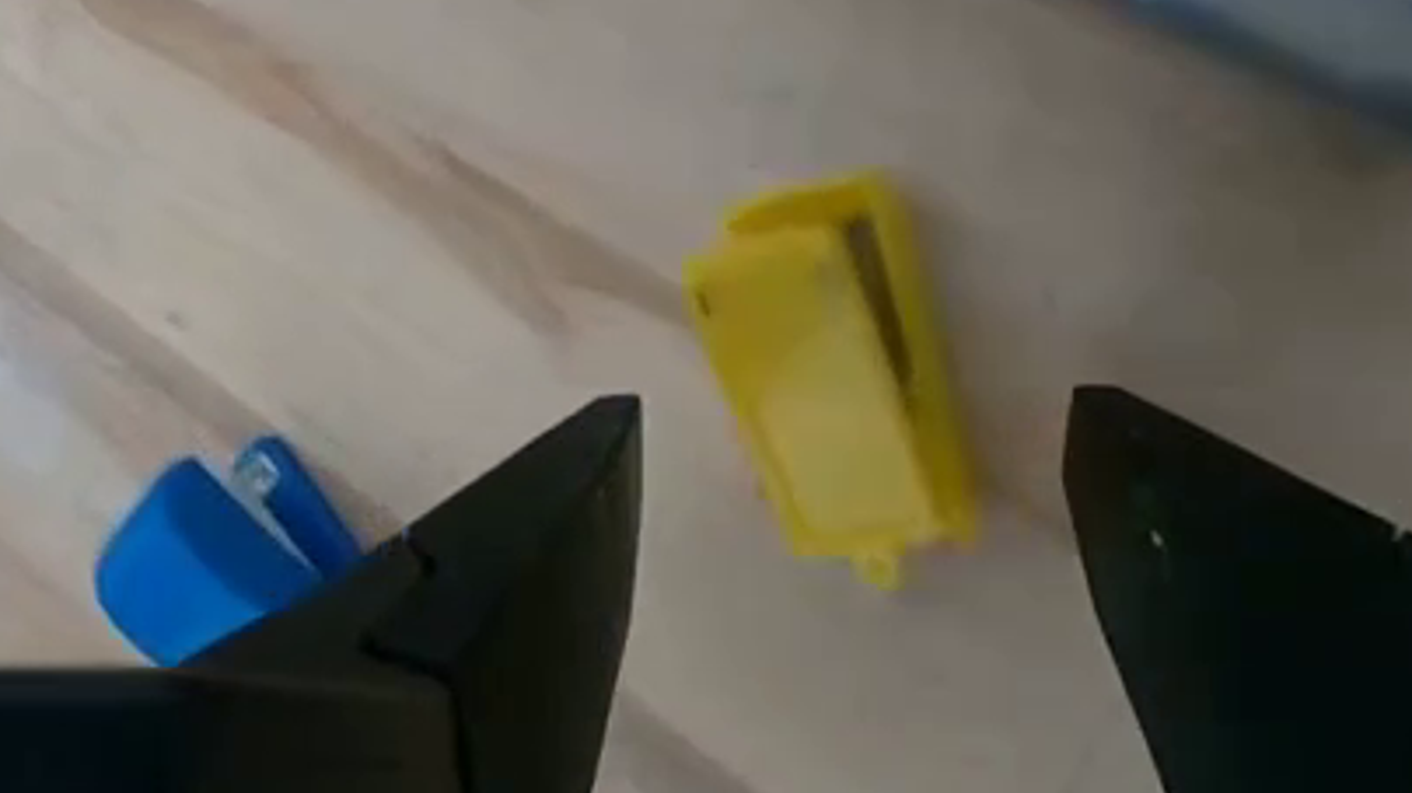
Question: Could you estimate how far the yellow stapler is from the camera, in centimeters?
Answer: approx. 10.4 centimeters

Question: I'd like the real length of the yellow stapler, please. [centimeters]
Answer: approx. 4.4 centimeters

